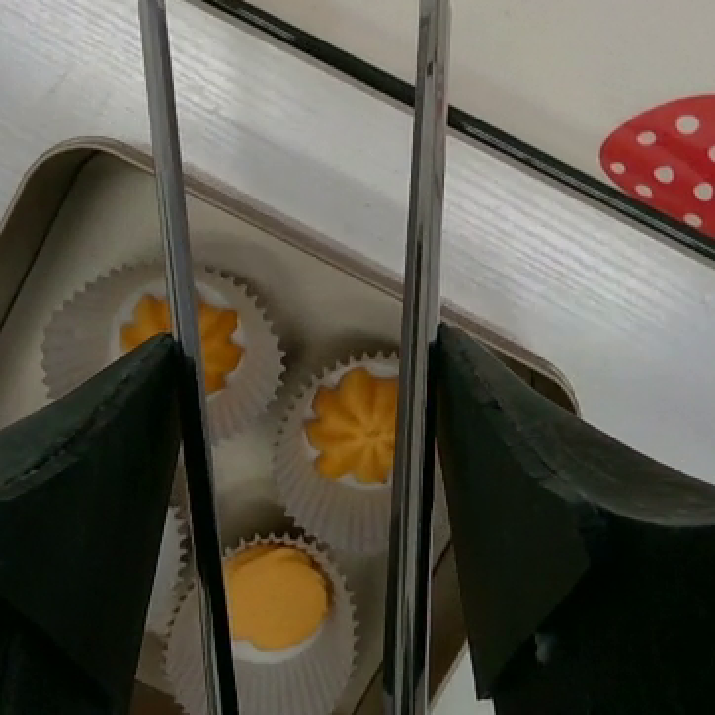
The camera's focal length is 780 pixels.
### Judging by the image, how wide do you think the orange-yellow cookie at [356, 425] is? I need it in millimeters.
32

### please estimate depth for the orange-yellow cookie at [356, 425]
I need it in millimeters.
276

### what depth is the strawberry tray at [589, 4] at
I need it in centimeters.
27.5

